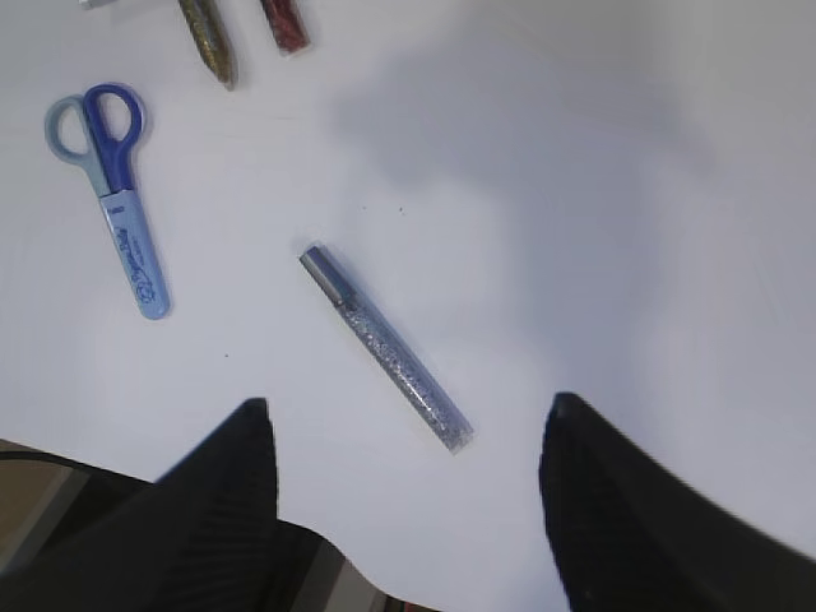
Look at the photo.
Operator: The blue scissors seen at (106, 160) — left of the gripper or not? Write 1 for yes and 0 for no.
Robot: 1
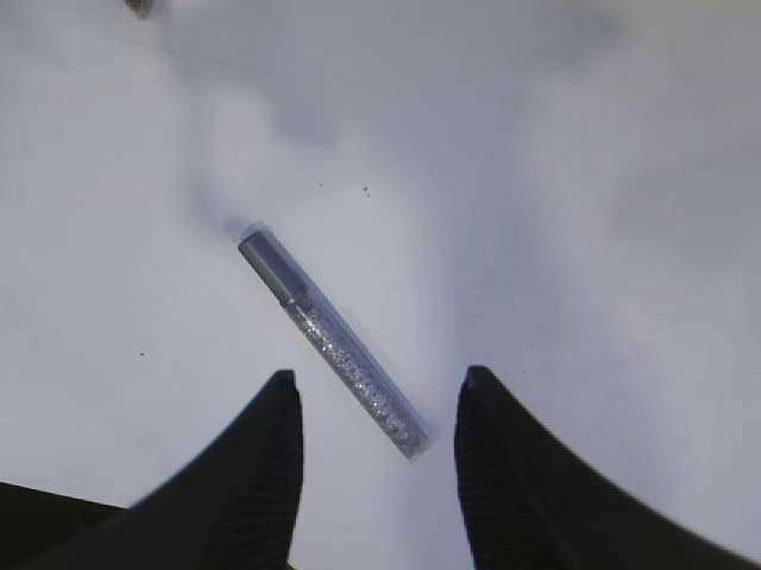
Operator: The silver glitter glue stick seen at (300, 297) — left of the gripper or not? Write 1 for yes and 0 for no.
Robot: 1
